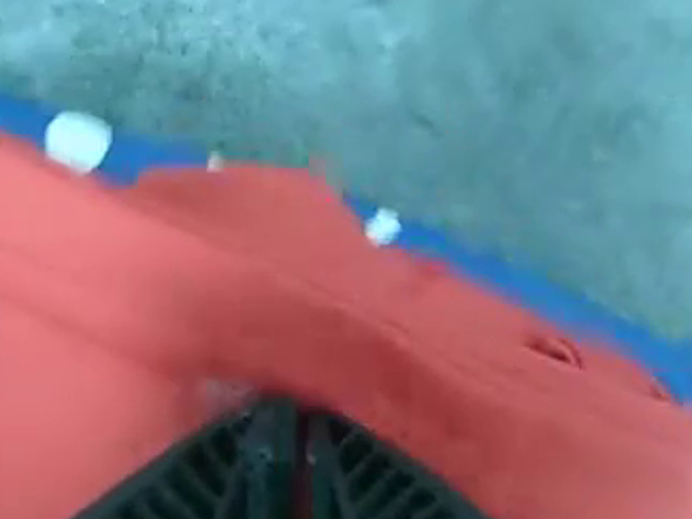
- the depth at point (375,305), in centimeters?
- approx. 14.7 centimeters
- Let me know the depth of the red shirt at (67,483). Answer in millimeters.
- approx. 131 millimeters
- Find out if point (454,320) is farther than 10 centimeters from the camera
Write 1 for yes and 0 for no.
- 1
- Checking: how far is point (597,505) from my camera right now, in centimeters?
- approx. 14.0 centimeters
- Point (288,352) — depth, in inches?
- approx. 5.7 inches
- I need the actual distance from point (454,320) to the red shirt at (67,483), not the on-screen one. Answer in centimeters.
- approx. 6.2 centimeters
